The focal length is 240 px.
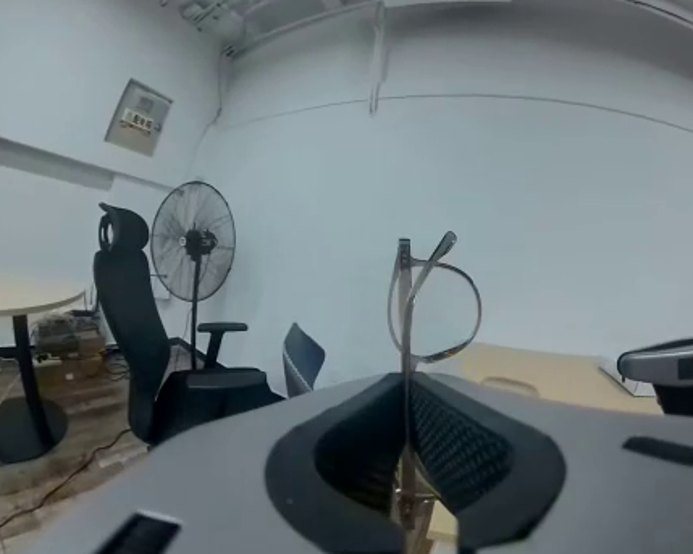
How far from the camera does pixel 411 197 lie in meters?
1.216

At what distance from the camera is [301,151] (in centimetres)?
156.7

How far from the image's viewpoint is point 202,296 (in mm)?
1584

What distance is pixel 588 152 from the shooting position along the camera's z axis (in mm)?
750

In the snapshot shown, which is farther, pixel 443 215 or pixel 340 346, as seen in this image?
pixel 340 346

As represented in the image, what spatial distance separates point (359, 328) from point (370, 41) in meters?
2.026

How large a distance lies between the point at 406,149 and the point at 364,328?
3.426 feet

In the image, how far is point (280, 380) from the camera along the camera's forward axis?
166.2cm

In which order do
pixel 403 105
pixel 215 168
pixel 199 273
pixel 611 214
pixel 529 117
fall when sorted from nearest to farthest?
1. pixel 611 214
2. pixel 529 117
3. pixel 403 105
4. pixel 199 273
5. pixel 215 168

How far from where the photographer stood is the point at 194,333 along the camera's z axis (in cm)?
163.6

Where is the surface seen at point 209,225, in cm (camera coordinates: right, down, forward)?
(-91.9, -32.0, 154.9)

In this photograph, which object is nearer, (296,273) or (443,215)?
(443,215)

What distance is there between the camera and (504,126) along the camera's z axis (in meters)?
0.958

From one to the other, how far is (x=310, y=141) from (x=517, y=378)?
1.752 m

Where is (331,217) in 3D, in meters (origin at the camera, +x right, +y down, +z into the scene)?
(-0.093, -0.356, 1.447)

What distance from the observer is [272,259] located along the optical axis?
166.8 cm

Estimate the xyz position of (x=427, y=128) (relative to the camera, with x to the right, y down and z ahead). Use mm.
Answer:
(429, -841, 1161)

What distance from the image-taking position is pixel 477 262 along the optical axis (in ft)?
3.506

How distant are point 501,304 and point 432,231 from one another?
1.666 ft

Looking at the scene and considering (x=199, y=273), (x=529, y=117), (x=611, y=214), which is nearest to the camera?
(x=611, y=214)

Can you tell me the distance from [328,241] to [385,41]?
1525 mm

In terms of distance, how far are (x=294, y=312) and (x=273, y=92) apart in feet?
5.843

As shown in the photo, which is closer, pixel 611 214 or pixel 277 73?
pixel 611 214
